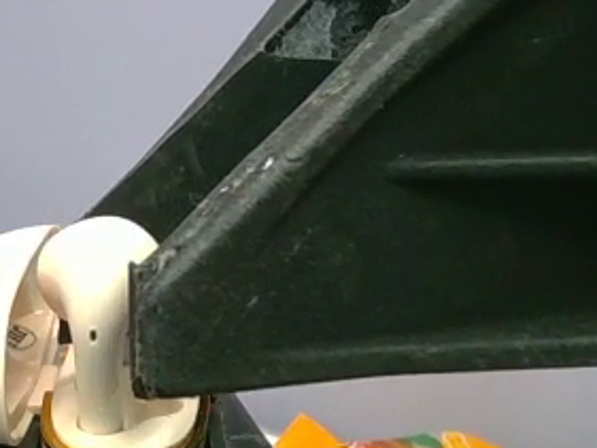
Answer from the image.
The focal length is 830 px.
- Is the distance from the camera to the spot at pixel x=309, y=228 smaller than the distance from the camera to the spot at pixel x=52, y=107? Reply YES or NO.
- YES.
- Find which of the spot at pixel x=54, y=410 and the spot at pixel x=402, y=429 lies farther from the camera.
- The spot at pixel x=402, y=429.
- please estimate depth for the spot at pixel x=275, y=311
Report lengths in cm.
- 9.1 centimeters.
